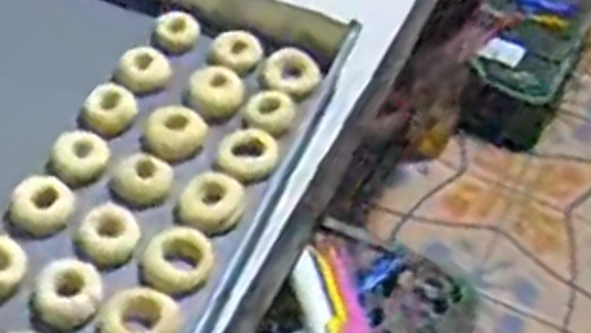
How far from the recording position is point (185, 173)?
769 millimetres

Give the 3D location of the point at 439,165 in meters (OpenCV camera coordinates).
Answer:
(0.256, -0.001, 1.952)

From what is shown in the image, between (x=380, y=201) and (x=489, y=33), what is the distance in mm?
386

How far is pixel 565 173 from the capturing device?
2058 millimetres

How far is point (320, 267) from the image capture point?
0.907 metres

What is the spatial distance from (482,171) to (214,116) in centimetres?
125.5

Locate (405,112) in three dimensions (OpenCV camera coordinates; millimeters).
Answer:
(190, -94, 1906)

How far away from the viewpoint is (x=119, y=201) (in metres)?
0.727

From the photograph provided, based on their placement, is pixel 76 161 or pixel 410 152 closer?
pixel 76 161

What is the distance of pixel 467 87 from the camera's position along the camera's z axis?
196.9cm

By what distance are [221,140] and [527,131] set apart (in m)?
1.333

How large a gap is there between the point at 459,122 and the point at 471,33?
159 millimetres

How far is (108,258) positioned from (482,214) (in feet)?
4.383

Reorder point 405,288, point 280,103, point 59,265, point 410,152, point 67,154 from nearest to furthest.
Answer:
point 59,265
point 67,154
point 280,103
point 405,288
point 410,152

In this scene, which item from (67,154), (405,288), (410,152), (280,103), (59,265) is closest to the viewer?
(59,265)

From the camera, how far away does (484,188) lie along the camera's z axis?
1.977 m

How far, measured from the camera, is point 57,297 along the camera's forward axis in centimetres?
67.0

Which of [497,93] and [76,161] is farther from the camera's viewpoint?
[497,93]

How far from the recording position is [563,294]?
1.899 meters

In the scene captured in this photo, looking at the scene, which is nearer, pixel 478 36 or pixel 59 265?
pixel 59 265

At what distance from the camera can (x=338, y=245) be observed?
939mm

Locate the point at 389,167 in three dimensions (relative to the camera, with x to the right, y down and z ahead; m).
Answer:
(0.162, 0.002, 1.875)

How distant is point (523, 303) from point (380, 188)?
1.040ft
